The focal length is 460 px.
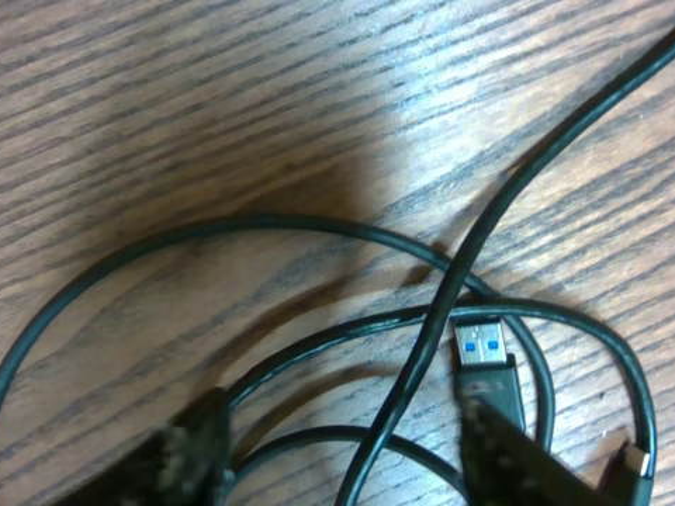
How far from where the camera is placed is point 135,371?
0.422 ft

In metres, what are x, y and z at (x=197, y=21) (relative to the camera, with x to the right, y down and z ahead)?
(-0.032, -0.053, 0.106)

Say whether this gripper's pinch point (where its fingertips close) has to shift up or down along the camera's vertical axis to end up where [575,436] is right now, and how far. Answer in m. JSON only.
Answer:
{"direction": "down", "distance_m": 0.023}

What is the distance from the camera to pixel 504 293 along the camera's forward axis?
0.408 ft

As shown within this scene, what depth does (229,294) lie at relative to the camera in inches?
4.84

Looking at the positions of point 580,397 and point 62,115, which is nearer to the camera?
point 62,115

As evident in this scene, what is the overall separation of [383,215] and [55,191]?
82mm

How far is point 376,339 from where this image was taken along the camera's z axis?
0.417 ft

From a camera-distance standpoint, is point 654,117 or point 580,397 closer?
point 654,117

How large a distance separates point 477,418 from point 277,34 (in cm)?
9.3

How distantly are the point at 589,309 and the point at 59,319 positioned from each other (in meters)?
0.146

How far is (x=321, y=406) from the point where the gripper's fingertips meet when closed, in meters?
0.039

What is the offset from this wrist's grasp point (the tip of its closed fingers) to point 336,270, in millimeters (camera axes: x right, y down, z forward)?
(-2, -29, 27)

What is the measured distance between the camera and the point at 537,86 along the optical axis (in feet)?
0.362

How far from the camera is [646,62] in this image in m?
0.108

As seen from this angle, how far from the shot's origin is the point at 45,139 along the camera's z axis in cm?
11.2

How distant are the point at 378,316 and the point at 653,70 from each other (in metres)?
0.092

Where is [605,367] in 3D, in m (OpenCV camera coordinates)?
(0.079, 0.034, 0.131)

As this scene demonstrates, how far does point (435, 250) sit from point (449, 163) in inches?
0.89

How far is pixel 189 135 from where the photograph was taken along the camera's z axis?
112 mm

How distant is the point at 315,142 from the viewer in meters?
0.113

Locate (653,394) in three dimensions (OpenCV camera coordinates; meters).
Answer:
(0.095, 0.043, 0.134)

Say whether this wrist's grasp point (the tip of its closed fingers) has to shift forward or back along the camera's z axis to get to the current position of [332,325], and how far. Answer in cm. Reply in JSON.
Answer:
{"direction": "forward", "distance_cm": 3.1}

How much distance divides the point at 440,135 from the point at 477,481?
7.7 cm
